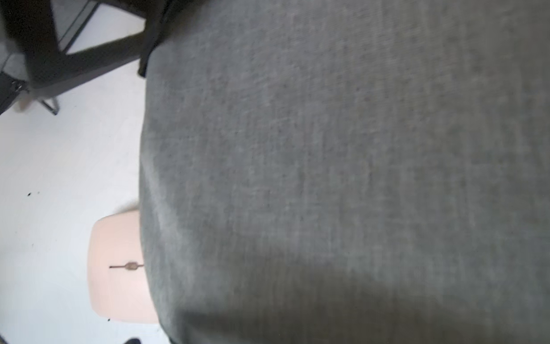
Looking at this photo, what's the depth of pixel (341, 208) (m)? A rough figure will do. Roughly 0.09 m
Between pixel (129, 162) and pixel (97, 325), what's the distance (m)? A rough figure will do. Roughly 0.11 m
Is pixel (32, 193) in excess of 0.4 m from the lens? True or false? False
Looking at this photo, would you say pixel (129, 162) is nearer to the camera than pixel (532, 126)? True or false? False
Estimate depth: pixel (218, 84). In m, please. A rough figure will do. Roughly 0.12 m
